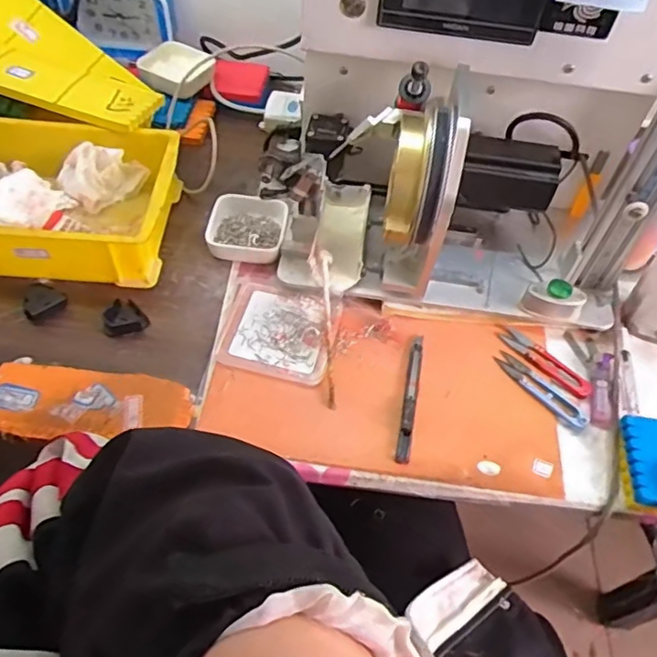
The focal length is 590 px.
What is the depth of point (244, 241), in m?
0.632
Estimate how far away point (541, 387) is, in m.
0.558
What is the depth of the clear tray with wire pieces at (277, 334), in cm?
58.2
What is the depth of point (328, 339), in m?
0.564
